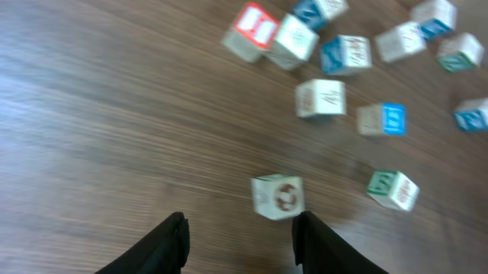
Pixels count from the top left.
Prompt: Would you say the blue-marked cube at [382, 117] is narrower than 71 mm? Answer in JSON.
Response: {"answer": true}

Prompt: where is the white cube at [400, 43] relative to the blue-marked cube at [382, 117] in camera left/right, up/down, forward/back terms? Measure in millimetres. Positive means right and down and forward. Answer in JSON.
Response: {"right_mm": 31, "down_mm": -81, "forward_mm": 20}

